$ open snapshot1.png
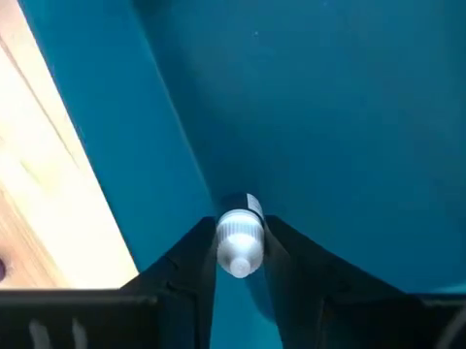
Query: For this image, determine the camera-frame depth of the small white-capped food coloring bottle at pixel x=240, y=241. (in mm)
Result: 92 millimetres
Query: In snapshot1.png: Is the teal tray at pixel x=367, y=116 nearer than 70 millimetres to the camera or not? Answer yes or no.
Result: no
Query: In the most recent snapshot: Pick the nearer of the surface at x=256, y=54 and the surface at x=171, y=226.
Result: the surface at x=171, y=226
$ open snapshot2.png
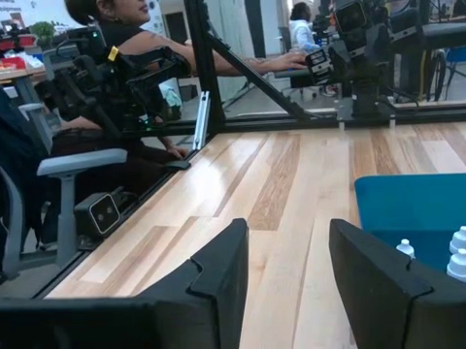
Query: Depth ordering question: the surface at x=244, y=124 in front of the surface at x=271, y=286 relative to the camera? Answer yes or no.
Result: no
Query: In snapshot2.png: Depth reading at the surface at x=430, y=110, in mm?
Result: 645 millimetres
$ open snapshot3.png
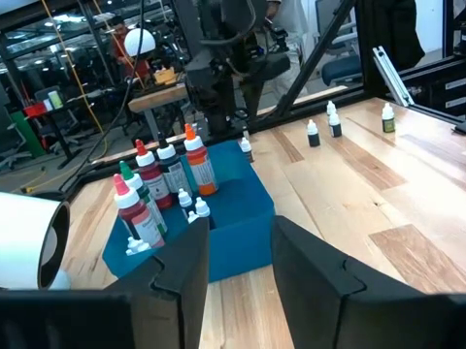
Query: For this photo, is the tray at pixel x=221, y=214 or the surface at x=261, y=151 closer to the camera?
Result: the tray at pixel x=221, y=214
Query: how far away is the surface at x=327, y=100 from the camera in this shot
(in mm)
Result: 775 millimetres
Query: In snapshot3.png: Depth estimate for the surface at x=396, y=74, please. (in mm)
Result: 673 millimetres
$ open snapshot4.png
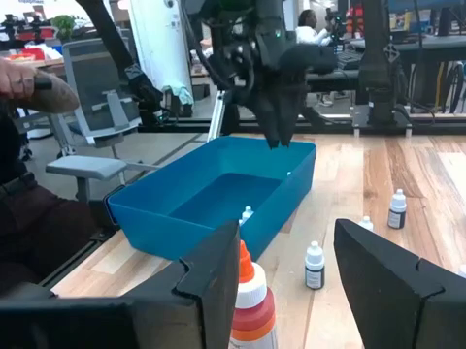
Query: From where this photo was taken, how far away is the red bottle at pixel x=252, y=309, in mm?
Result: 193 millimetres
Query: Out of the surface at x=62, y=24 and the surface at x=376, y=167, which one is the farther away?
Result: the surface at x=62, y=24
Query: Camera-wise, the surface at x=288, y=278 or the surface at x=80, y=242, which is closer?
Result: the surface at x=288, y=278
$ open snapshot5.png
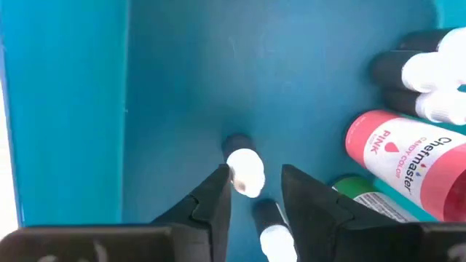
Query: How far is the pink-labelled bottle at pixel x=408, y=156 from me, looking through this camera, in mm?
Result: 102 millimetres
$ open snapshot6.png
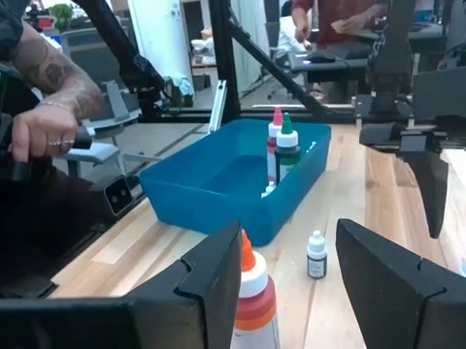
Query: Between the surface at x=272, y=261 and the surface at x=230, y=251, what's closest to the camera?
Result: the surface at x=230, y=251
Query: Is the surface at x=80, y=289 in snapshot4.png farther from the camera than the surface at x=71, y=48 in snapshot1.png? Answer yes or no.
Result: yes
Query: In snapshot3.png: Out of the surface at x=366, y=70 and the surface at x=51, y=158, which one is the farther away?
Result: the surface at x=51, y=158
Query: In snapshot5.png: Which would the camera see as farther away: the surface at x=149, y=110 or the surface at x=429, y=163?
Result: the surface at x=149, y=110
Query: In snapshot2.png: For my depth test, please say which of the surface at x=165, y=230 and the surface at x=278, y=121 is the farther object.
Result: the surface at x=278, y=121
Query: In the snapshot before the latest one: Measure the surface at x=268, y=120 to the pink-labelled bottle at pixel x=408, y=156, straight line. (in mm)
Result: 70 millimetres
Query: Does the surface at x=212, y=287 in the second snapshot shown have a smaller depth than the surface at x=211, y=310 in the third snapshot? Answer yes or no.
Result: yes
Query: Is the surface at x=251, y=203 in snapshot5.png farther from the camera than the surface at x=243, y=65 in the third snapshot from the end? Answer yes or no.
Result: no
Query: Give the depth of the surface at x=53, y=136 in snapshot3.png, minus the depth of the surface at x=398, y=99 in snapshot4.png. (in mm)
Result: 2943 millimetres
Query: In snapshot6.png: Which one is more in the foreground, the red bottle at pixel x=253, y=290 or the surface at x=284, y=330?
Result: the red bottle at pixel x=253, y=290
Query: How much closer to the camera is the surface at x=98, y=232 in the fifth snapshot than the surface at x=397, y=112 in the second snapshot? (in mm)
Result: 614 millimetres
